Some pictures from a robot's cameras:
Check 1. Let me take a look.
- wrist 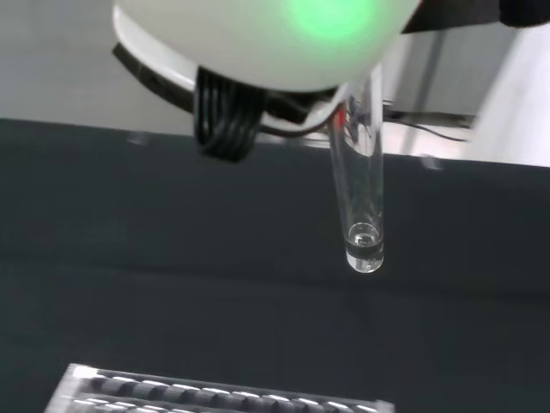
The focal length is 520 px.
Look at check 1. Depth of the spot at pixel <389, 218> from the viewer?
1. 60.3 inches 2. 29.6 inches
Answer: 2. 29.6 inches
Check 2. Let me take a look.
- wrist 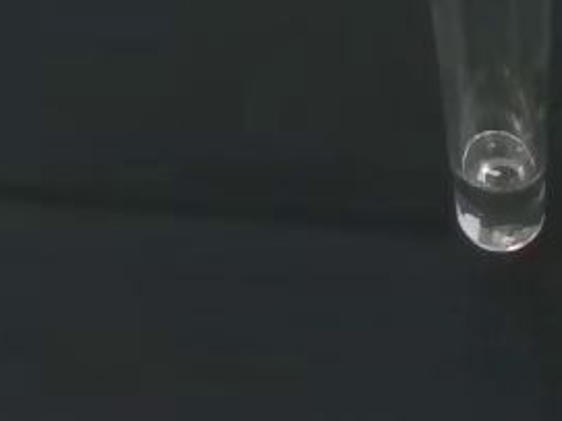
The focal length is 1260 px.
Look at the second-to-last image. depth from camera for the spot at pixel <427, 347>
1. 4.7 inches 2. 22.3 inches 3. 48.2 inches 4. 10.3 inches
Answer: 2. 22.3 inches
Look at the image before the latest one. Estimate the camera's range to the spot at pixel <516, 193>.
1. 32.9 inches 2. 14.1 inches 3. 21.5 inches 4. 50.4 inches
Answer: 1. 32.9 inches
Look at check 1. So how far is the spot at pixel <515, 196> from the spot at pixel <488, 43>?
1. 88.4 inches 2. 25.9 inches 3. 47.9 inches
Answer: 2. 25.9 inches
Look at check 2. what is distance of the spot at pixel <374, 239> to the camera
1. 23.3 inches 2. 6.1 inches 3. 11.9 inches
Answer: 1. 23.3 inches
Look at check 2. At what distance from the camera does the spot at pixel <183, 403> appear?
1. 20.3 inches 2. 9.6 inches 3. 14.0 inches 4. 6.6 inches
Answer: 1. 20.3 inches
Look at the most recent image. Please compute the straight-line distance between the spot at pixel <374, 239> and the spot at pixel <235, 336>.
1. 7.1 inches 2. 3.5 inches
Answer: 2. 3.5 inches
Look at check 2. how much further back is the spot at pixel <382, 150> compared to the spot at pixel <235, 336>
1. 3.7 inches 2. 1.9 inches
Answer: 1. 3.7 inches
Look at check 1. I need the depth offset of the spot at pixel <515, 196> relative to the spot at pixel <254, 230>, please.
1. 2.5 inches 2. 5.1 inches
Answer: 2. 5.1 inches
